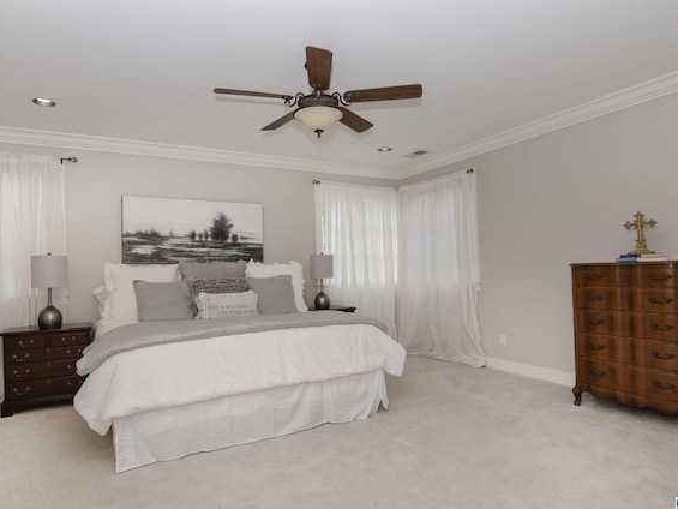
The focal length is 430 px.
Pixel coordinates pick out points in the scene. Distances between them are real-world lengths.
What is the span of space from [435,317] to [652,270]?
8.55ft

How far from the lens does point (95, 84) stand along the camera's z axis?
3.00m

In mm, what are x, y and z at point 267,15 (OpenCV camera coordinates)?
(-382, -1266, 2283)

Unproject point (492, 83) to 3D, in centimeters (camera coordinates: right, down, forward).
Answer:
(113, -126, 326)

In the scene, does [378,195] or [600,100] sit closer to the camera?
[600,100]

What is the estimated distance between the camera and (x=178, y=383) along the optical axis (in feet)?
8.43

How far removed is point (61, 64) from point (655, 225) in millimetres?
4341

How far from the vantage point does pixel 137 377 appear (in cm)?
247

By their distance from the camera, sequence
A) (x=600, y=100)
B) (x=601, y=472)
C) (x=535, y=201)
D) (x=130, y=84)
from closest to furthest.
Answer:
(x=601, y=472) → (x=130, y=84) → (x=600, y=100) → (x=535, y=201)

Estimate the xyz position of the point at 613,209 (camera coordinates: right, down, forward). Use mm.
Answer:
(2267, -372, 3685)

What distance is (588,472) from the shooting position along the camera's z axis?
2377mm

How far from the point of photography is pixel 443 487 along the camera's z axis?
223 cm

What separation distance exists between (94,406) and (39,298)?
2.04 m

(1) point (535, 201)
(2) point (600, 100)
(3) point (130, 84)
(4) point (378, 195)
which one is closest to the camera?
(3) point (130, 84)

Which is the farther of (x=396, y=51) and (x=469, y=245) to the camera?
(x=469, y=245)

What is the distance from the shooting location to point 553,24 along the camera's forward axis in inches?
98.7

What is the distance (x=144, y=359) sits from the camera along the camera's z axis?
253 centimetres

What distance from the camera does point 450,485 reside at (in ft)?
7.39

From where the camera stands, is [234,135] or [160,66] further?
[234,135]

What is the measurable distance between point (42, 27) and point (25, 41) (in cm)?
23

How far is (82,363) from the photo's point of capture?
2663 mm

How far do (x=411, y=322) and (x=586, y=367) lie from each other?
2.46 m

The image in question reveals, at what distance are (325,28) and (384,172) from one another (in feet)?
11.8
